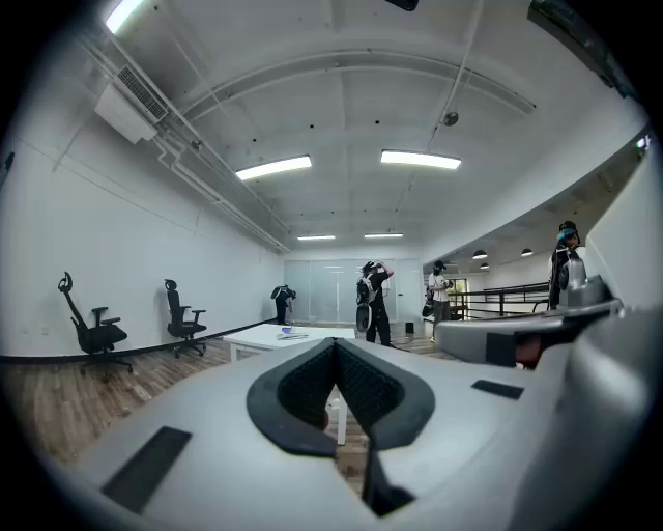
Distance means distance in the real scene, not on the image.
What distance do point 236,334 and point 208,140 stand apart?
326.5 centimetres

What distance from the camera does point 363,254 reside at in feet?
18.649

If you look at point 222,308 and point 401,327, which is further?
point 401,327

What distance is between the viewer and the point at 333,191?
3894mm

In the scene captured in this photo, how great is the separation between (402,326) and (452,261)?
3105 millimetres

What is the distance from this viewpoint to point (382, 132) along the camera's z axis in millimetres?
2098

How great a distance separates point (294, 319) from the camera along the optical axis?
17.807 ft

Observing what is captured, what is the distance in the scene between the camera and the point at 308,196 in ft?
13.481

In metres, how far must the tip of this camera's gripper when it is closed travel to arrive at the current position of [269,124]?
3.092

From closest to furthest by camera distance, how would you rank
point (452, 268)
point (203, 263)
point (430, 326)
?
1. point (203, 263)
2. point (430, 326)
3. point (452, 268)

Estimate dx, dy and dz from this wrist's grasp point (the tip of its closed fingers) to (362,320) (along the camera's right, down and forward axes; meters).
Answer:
(0.406, 0.750, 1.996)

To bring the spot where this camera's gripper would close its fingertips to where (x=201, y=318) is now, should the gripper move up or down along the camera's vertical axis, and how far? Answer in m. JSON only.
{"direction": "down", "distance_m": 1.017}

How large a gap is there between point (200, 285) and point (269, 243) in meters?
2.962

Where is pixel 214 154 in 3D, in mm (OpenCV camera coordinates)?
(-1678, -1571, 1637)

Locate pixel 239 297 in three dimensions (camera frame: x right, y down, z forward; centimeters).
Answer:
(-237.9, 85.1, 362.0)

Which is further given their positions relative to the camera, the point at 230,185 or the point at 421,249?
the point at 421,249

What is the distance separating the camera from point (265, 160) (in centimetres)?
267.3

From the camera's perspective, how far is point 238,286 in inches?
142.40

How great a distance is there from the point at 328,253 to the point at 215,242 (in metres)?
3.774

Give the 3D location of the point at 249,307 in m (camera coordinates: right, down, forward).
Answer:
(-2.313, 1.208, 3.949)

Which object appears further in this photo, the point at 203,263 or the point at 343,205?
the point at 343,205

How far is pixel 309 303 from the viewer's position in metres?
5.513

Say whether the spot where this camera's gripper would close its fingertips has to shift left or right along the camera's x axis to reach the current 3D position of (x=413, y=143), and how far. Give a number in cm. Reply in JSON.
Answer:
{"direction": "right", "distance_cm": 146.0}

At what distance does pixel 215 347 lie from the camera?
2.193 m

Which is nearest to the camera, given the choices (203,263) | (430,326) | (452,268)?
(203,263)

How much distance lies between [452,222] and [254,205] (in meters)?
5.457

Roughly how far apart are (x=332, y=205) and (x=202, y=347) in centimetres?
466.2
